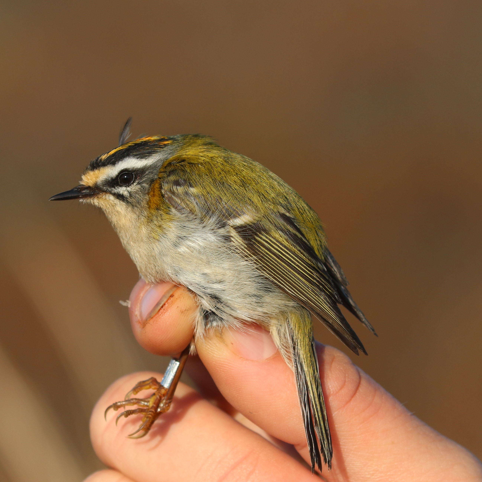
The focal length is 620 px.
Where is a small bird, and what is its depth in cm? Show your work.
Position in the image: (225, 257)
Edge pixels: (121, 133), (332, 456)
Apparent span = √((332 - 121)² + (456 - 133)²) = 386 px
Real span ≈ 8.4 cm
Depth = focal length · real span / apparent span = 620 · 8.4 / 386 = 13.5 cm
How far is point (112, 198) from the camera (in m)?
0.145
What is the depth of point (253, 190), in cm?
13.7
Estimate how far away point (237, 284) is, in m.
0.131
